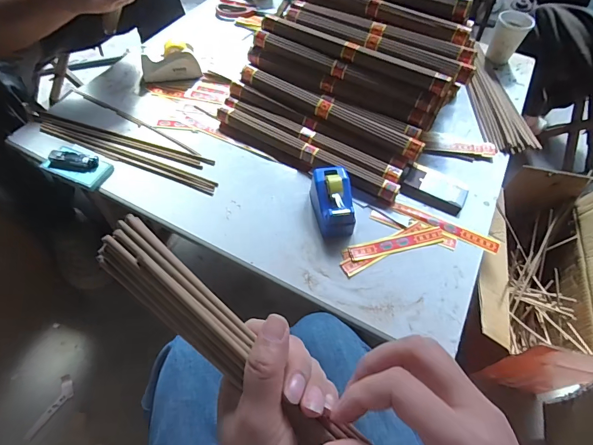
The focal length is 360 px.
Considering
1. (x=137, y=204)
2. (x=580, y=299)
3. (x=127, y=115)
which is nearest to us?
(x=137, y=204)

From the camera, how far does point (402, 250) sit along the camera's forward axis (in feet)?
1.772

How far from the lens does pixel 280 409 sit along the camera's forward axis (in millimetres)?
196

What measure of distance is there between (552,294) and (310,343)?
0.644 meters

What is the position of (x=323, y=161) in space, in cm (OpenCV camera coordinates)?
(4.5, -10.3, 60.4)

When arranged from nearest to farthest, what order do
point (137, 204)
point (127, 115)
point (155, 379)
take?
point (155, 379), point (137, 204), point (127, 115)

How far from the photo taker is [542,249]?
833mm

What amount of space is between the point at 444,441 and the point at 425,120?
0.553 meters

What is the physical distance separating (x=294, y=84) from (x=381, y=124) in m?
0.178

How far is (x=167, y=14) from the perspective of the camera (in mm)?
988

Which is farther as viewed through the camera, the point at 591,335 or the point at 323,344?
the point at 591,335

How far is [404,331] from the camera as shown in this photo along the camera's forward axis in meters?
0.473

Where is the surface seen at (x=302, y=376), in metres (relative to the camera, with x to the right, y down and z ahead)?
(0.003, 0.088, 0.206)

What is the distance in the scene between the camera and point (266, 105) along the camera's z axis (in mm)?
663

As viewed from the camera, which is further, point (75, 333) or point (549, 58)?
point (549, 58)

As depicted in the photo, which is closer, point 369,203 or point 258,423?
point 258,423

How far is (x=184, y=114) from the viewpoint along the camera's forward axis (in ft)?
2.227

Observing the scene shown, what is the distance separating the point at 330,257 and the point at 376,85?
31.6 cm

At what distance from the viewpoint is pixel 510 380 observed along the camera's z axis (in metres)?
0.808

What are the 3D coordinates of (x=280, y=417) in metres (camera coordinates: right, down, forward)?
(-0.008, 0.106, 0.195)

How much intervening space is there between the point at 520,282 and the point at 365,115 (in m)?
0.550

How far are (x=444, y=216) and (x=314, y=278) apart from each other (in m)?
0.244

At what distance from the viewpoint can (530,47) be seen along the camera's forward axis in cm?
110.6
